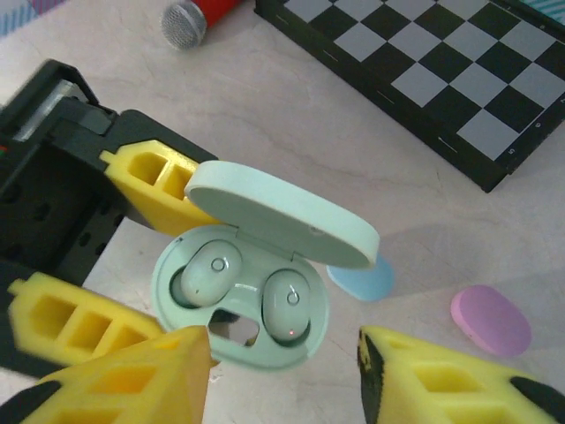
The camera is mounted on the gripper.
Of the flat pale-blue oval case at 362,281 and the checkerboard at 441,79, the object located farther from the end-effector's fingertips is the checkerboard.
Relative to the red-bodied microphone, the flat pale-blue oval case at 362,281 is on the right in the image.
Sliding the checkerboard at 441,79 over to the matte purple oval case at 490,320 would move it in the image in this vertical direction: down.
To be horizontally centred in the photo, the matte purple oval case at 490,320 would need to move left.
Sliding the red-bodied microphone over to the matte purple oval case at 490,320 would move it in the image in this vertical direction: down.
